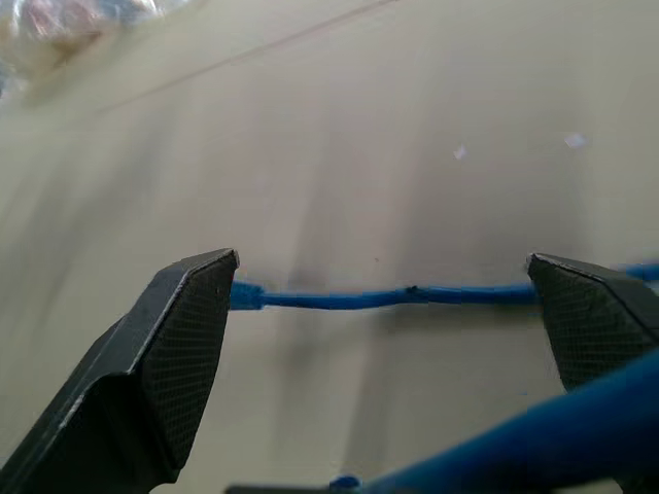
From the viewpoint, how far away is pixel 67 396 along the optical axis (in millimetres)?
55

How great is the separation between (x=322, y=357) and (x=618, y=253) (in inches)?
3.32

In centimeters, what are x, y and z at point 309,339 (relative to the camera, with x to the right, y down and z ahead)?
(-0.5, 2.9, 12.9)

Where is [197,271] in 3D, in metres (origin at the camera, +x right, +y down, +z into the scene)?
(-0.025, 0.005, 0.079)

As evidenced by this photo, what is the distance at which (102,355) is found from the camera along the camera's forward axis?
6.0cm

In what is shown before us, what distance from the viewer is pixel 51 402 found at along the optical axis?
0.06 meters

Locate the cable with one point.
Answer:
[411,297]

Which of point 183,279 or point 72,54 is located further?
point 72,54

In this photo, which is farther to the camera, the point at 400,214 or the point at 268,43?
the point at 268,43

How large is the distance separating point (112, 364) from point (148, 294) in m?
0.02

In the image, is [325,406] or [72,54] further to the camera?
[72,54]

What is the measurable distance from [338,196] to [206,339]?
0.296ft

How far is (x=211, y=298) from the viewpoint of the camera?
8.2 cm

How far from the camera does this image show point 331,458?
0.11 metres

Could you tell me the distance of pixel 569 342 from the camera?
0.08m

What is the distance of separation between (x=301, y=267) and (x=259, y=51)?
160 millimetres

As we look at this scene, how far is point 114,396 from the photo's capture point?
5.8 centimetres

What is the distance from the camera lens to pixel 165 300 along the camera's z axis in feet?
0.23
